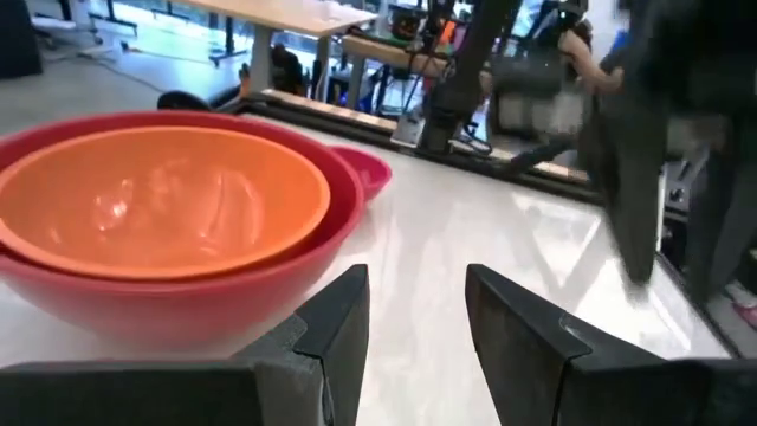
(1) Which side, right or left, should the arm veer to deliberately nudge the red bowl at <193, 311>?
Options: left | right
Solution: left
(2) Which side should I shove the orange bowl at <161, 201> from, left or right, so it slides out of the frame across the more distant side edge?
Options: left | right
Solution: left
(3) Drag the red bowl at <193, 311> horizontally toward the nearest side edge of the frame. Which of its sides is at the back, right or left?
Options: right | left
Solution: right
